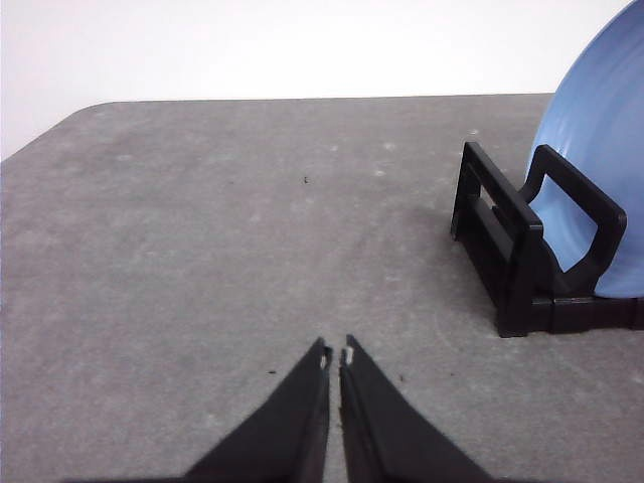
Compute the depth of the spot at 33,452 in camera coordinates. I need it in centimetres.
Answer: 22.2 cm.
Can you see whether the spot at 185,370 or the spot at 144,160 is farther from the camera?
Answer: The spot at 144,160.
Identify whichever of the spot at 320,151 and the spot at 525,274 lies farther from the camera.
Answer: The spot at 320,151.
